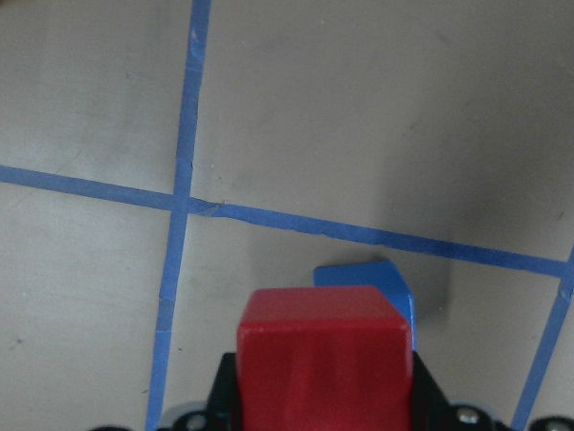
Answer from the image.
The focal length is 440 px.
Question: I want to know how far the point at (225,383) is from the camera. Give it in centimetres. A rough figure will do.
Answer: Around 13 cm.

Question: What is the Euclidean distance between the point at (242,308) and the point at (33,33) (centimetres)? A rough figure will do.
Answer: roughly 20 cm

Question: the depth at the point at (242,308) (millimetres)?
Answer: Depth: 275 mm.

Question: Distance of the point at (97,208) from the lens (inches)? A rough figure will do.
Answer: The camera is 10 in from the point at (97,208).

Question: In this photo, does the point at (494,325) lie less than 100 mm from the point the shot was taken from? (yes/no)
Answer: no

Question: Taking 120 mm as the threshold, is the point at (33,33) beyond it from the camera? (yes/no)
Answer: yes

